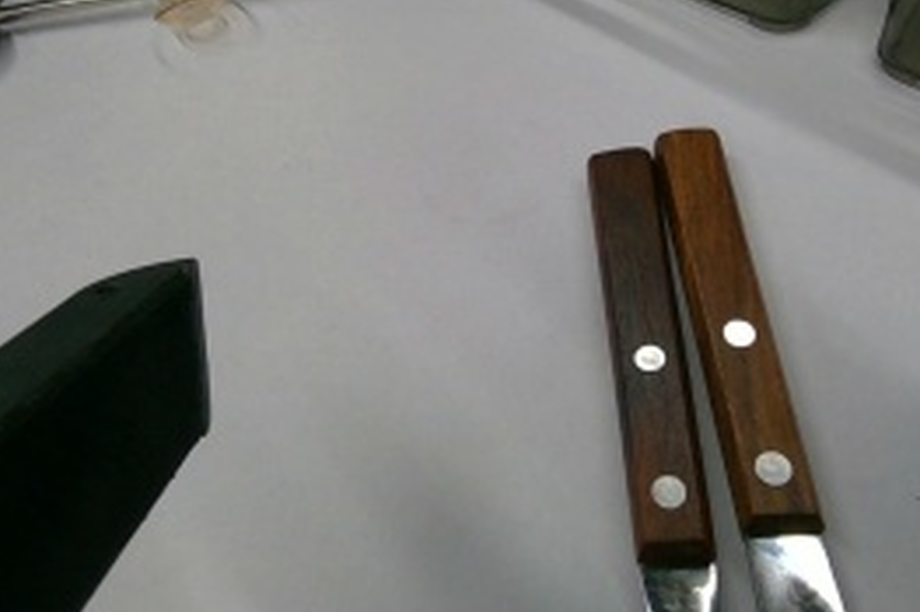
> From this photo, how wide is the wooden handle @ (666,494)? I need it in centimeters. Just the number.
1.2
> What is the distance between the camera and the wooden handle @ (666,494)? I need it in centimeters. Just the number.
12.7
